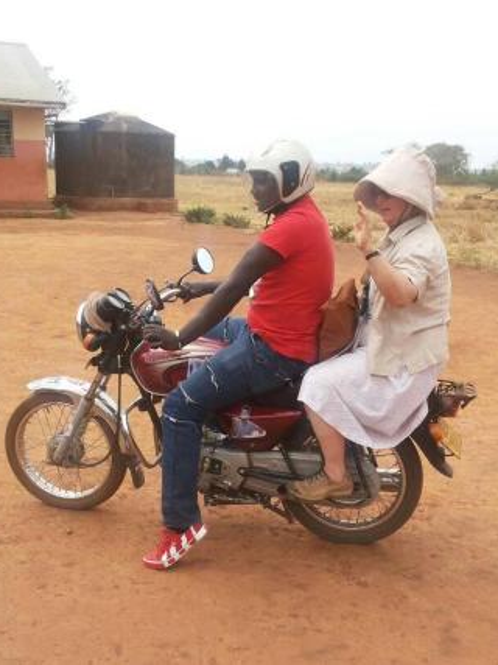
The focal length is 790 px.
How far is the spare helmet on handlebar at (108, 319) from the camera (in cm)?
349.0
